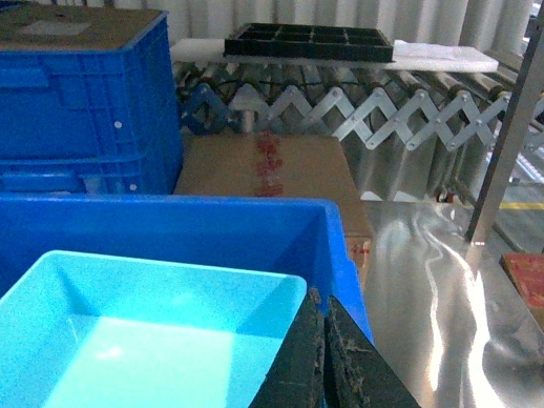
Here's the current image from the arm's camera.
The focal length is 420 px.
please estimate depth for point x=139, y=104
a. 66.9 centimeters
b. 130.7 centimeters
a. 66.9 centimeters
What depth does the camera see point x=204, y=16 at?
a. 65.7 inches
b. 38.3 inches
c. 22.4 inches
a. 65.7 inches
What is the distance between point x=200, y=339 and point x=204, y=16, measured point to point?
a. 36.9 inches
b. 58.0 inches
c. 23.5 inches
b. 58.0 inches
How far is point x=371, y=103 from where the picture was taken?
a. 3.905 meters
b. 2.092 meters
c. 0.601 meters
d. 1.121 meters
d. 1.121 meters
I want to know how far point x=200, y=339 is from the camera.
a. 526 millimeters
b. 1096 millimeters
a. 526 millimeters
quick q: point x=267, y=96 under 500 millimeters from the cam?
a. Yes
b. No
b. No
